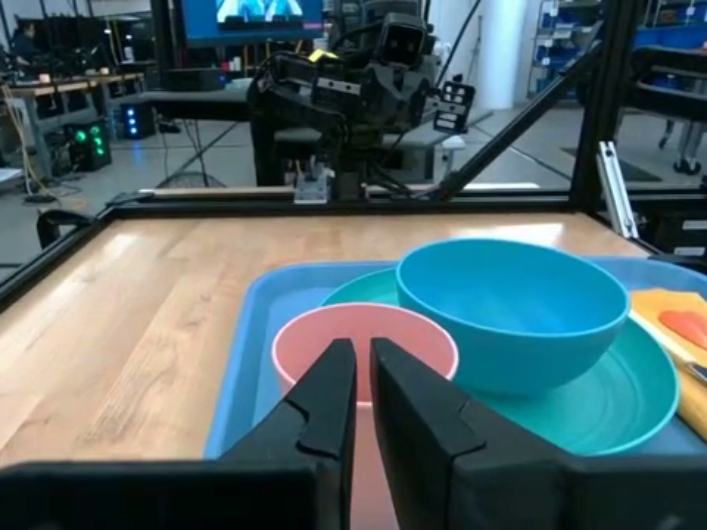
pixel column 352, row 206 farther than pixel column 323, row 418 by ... 67 cm
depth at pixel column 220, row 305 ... 48 cm
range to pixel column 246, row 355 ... 37 cm
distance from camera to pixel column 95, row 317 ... 45 cm
